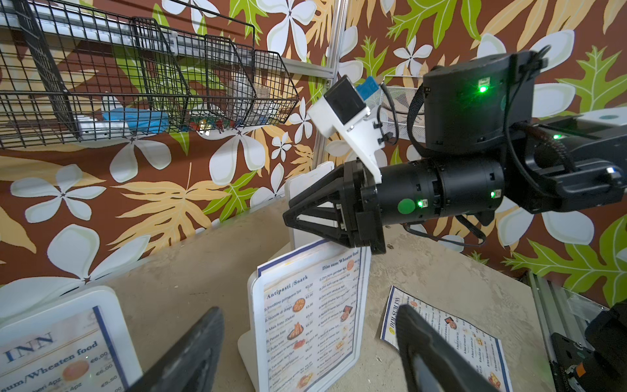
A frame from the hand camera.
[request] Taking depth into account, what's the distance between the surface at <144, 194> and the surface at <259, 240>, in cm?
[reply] They're about 26.3cm apart.
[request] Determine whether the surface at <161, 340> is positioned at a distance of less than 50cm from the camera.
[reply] Yes.
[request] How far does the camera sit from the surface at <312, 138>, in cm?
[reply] The camera is 86.4cm from the surface at <312, 138>.
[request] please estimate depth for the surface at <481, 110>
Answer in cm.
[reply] I'd estimate 16.1cm.
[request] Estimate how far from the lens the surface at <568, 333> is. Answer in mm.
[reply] It's roughly 460mm from the lens.
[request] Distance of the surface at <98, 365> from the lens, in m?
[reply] It's about 0.172m away.
